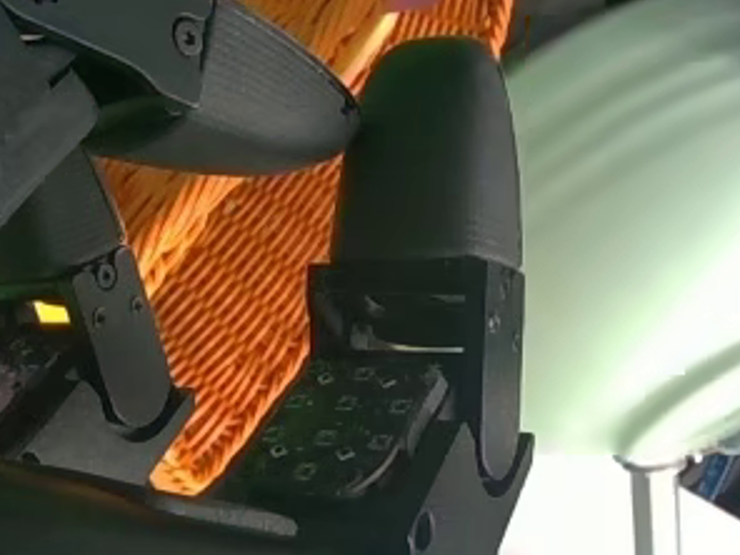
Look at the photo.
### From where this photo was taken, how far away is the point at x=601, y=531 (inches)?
About 77.2 inches.

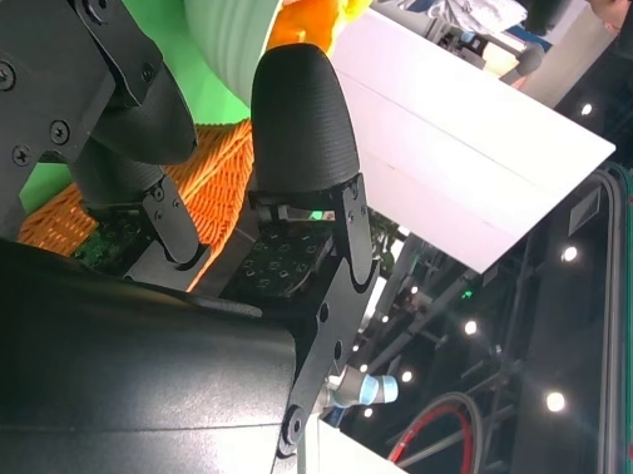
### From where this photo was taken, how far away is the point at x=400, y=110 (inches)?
About 97.7 inches.

